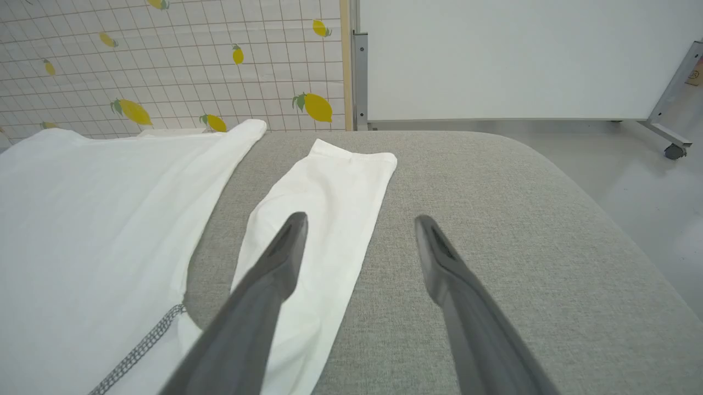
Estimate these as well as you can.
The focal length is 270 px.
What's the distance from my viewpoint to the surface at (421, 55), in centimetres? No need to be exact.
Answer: The surface at (421, 55) sits about 85 cm away.
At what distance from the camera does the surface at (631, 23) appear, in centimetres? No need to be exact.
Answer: The surface at (631, 23) sits about 77 cm away.
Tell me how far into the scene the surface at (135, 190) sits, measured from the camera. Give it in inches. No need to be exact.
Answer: That's 10 in.
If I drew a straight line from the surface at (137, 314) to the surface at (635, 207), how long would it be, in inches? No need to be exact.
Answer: Straight line: 42 in.
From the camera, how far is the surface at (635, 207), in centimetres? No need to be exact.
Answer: I'd say 71 cm.
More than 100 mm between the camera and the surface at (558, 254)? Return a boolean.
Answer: true
